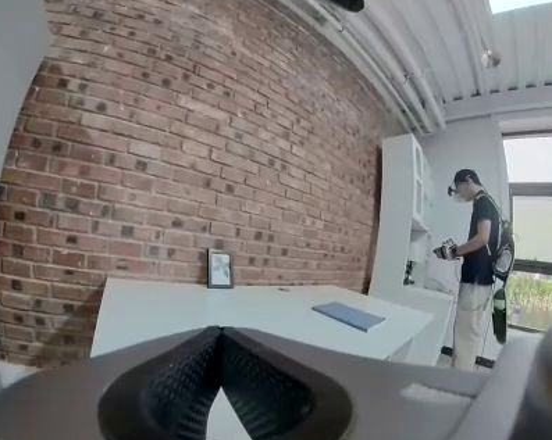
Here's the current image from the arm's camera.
Operator: What depth would a depth sensor at the camera report for the spot at pixel (330, 133)? Answer in a sentence.
Robot: The range from the camera to the spot at pixel (330, 133) is 51.5 inches.
Operator: Compute the depth of the spot at pixel (68, 185) in camera coordinates. Answer in a sentence.
Robot: The camera is separated from the spot at pixel (68, 185) by 17.4 inches.
Operator: Guess how far the spot at pixel (245, 267) is from the lens. Tell me briefly.
Robot: The depth at the spot at pixel (245, 267) is 35.5 inches.
